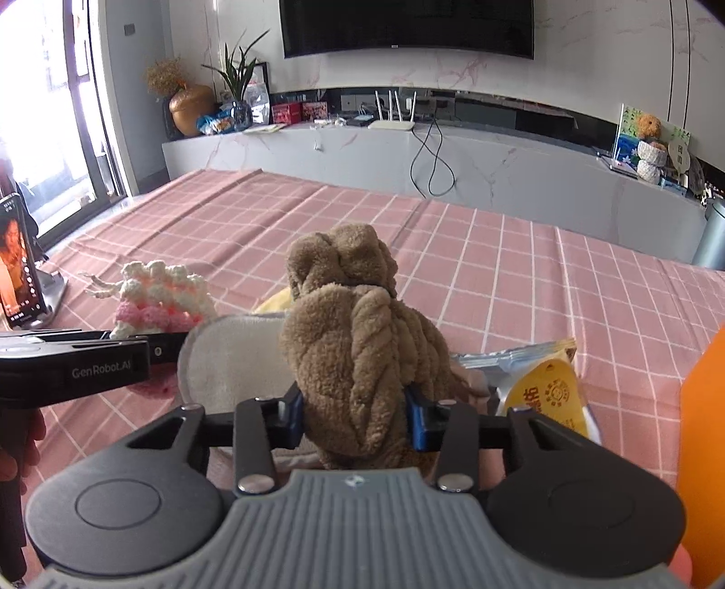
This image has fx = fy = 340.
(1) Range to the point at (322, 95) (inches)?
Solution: It's 61.5 inches away.
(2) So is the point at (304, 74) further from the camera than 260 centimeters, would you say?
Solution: no
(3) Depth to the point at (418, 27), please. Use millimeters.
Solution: Close to 1073 millimeters.
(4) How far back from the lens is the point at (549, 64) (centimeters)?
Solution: About 100.7 centimeters from the camera.
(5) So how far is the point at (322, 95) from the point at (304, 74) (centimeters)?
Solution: Roughly 16.8 centimeters.
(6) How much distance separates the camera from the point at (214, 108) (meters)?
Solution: Estimated at 1.786 meters.
